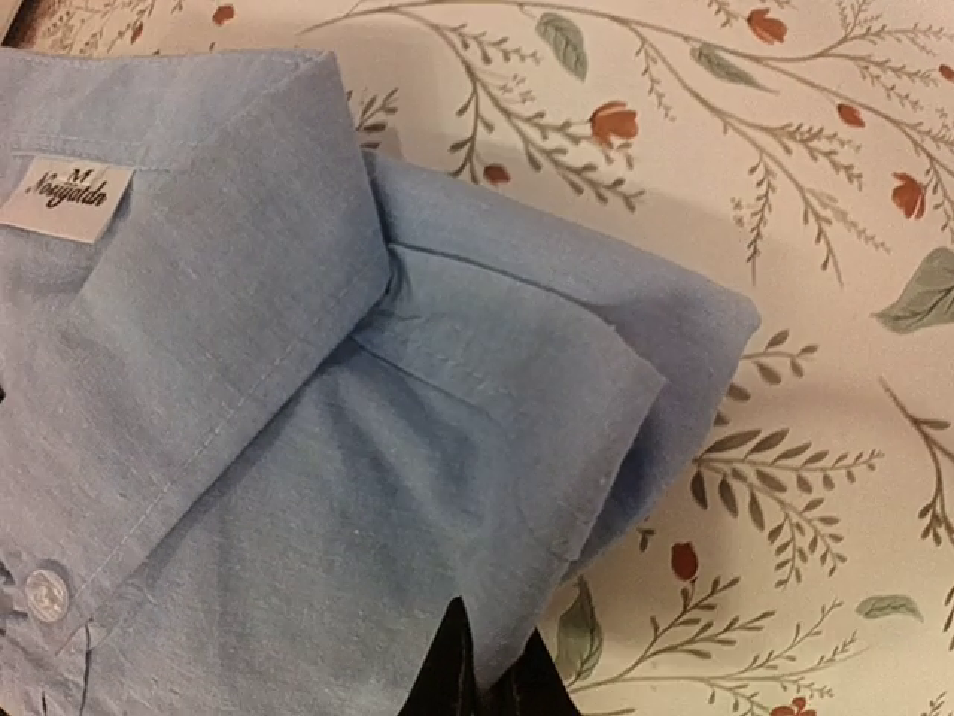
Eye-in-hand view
### In the gripper's frame of reference, is the white label up or down from the jaws' axis, and how much in centimetres?
up by 7.9 centimeters

### how much left or right till im lined up with the white label
I need it in centimetres.
left by 9.2 centimeters

### How far is the blue cloth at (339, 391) from where the picture was taken in centimetres?
9.6 centimeters

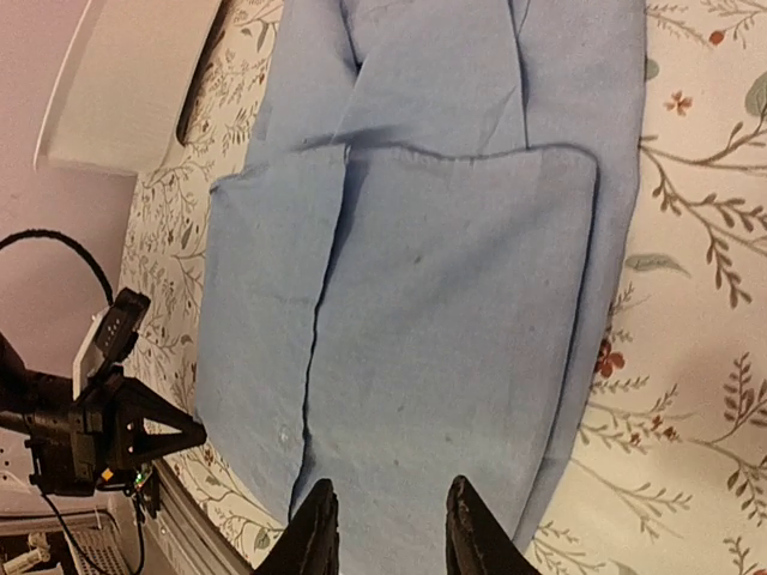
### In the gripper's frame of reference, is the blue cloth at (409, 284) up or down from the jaws' axis, and how much in centimetres?
up by 1.4 centimeters

### how much left or right till im lined up with the blue cloth at (409, 284)
I need it in centimetres.
right by 0.9 centimeters

### How far is the blue cloth at (409, 284) from where the picture was taken in centimetres?
17.4 centimeters

